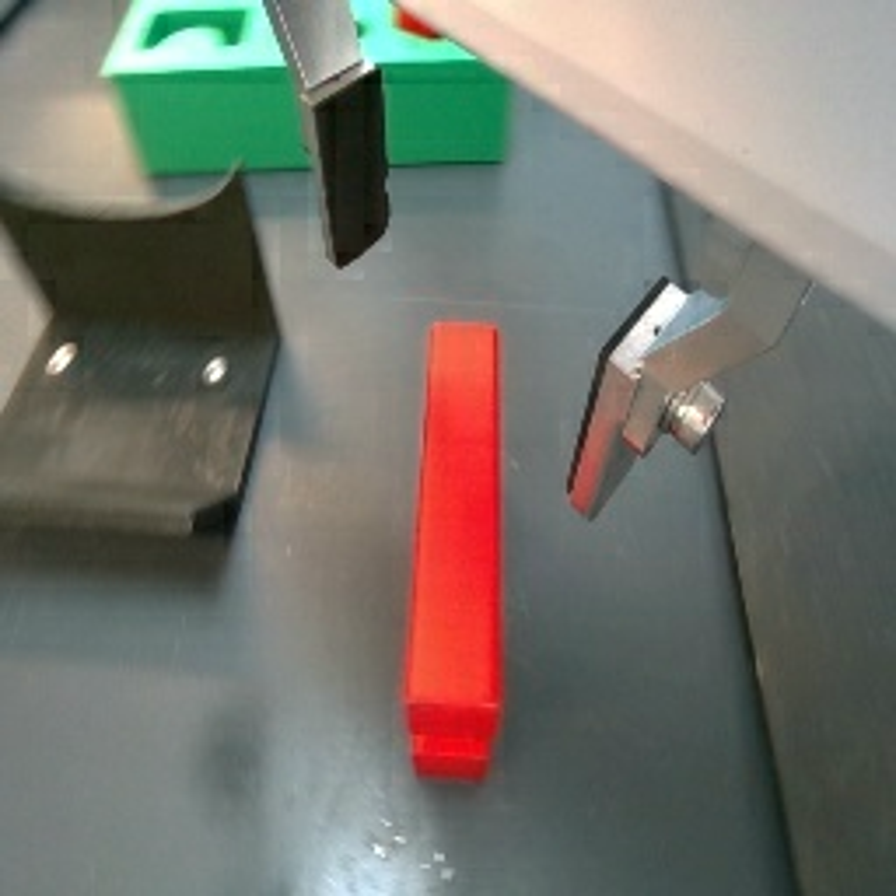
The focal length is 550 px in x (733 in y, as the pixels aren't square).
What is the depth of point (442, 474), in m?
0.166
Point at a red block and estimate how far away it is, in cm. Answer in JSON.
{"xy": [456, 642], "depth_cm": 14.3}
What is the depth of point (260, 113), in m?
0.319
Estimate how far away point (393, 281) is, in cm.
29.6
